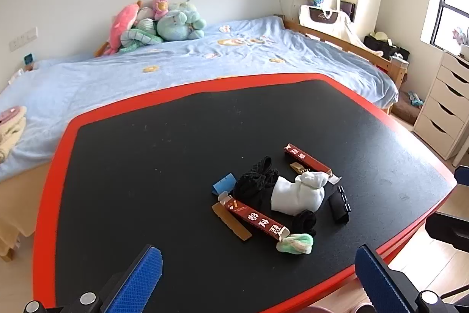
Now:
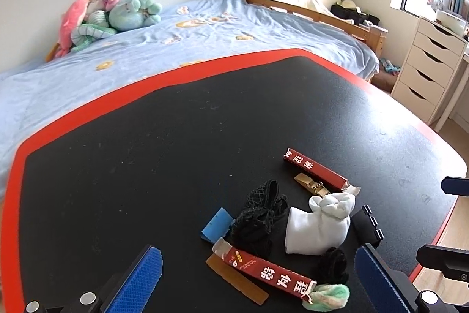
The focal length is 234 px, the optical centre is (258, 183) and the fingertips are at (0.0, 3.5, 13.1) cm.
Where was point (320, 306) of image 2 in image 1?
[288, 248]
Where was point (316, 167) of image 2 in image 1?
[307, 158]
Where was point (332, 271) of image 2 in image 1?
[302, 225]
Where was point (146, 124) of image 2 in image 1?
[184, 116]
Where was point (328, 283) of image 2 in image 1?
[298, 233]
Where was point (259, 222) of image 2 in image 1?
[253, 180]
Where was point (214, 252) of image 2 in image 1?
[219, 201]
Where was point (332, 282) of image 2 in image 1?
[301, 233]
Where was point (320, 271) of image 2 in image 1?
[294, 226]
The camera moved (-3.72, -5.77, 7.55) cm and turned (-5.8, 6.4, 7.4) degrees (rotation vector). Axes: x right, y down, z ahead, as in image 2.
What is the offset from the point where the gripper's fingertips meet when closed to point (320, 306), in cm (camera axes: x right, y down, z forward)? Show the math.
In image 1: (288, 248)
Lens distortion: too large to triangulate
Depth ≈ 16.2 cm
Right of the camera ≈ 4.9 cm
Down from the camera ≈ 9.7 cm
Offset = (right, down, depth) - fingertips = (4.9, 9.7, 16.2) - (0.0, 3.5, 13.1) = (4.9, 6.2, 3.1) cm
Would closing now pinch that exact spot? no
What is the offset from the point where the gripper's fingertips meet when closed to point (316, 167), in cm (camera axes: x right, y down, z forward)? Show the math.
In image 1: (307, 158)
Lens distortion: small
With the camera's turn undone = (307, 158) rotated by (5.8, -6.4, -7.4) degrees = (276, 130)
Parallax in x = 276 - 316 = -40 px
Pixels from centre = 276 - 258 = 18 px
Depth = (focal length * move right - pixels from centre * move ahead) / parallax = (234 * (-3.72) - 18 * 7.55) / (-40) = (-870.48 - 135.9) / (-40) = -1006.38 / (-40) = 25.2 cm
Right of the camera ≈ 6.4 cm
Down from the camera ≈ -1.7 cm
Offset = (right, down, depth) - fingertips = (6.4, -1.7, 25.2) - (0.0, 3.5, 13.1) = (6.4, -5.2, 12.1) cm
Would closing now pinch that exact spot? no
